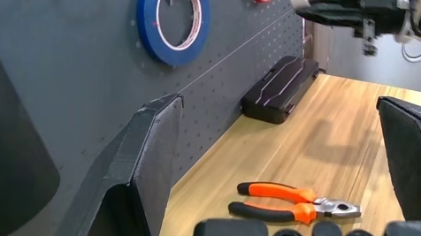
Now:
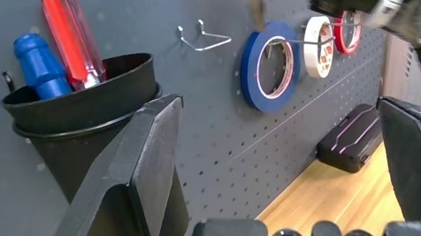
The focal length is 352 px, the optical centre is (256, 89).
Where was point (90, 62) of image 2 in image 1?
out of view
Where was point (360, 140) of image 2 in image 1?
[284, 91]
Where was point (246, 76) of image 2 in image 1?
[143, 25]
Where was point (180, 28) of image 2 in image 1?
out of view
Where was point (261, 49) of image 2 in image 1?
out of view
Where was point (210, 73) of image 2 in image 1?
[96, 22]
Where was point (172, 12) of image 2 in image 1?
out of view
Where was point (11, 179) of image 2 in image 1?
out of view
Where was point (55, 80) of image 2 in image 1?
out of view
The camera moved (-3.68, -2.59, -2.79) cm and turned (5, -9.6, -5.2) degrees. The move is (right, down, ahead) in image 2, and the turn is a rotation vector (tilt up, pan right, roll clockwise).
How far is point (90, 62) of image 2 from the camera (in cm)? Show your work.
Same point in image 1: out of view, so can't triangulate
Estimated depth: about 22.9 cm
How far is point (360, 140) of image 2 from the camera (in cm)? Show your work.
Same point in image 1: (284, 91)
Lens distortion: small
Corrected for the turn = (284, 91) rotated by (-5, 9.6, 5.2) degrees = (343, 128)
Parallax in x = 343 - 360 = -17 px
Pixels from centre = 343 - 256 = 87 px
Depth = (focal length * move right - pixels from centre * move ahead) / parallax = (352 * (-3.68) - 87 * (-2.79)) / (-17) = (-1295.36 - (-242.73)) / (-17) = -1052.63 / (-17) = 61.9 cm
